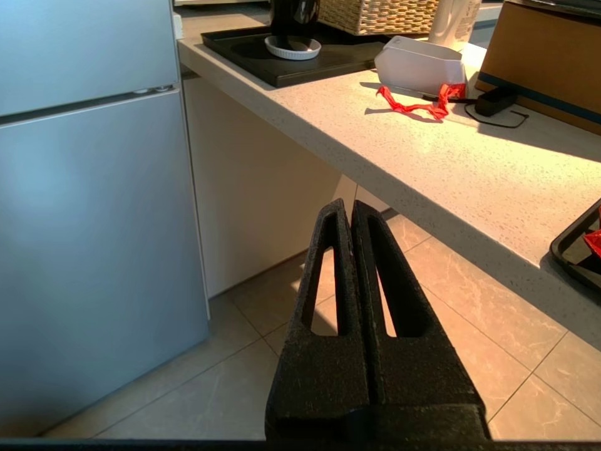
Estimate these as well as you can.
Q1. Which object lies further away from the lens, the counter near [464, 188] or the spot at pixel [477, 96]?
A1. the spot at pixel [477, 96]

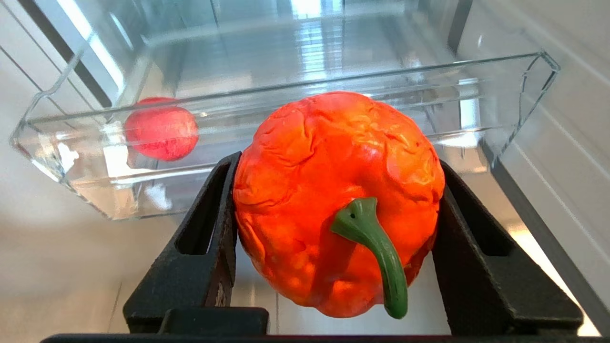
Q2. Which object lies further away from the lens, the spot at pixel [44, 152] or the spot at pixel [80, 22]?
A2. the spot at pixel [80, 22]

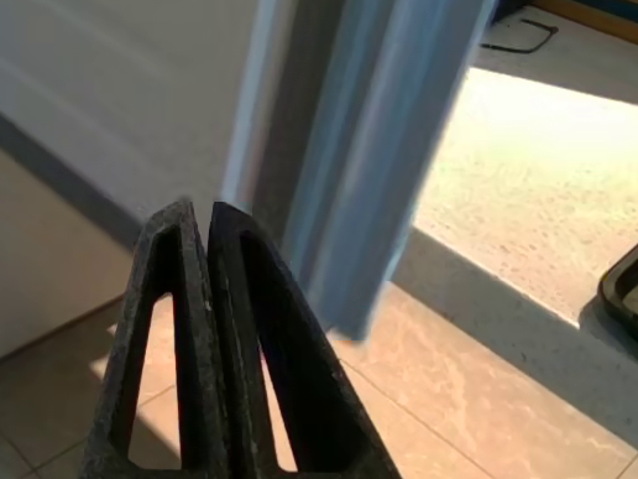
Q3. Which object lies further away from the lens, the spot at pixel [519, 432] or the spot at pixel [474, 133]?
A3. the spot at pixel [519, 432]

